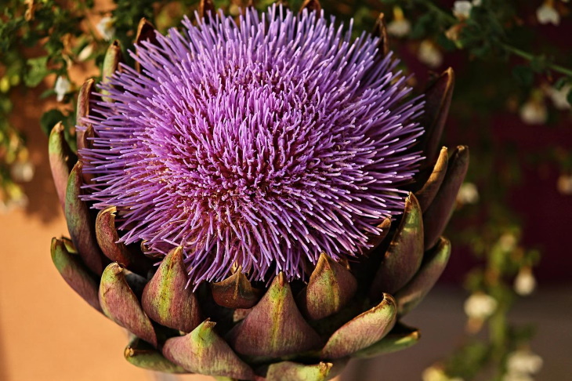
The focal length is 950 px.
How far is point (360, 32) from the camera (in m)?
0.326
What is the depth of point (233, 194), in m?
0.275
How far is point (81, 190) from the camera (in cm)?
27.9
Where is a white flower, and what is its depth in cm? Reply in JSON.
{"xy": [523, 362], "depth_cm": 39.0}
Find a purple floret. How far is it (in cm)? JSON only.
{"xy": [255, 143], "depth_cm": 27.6}
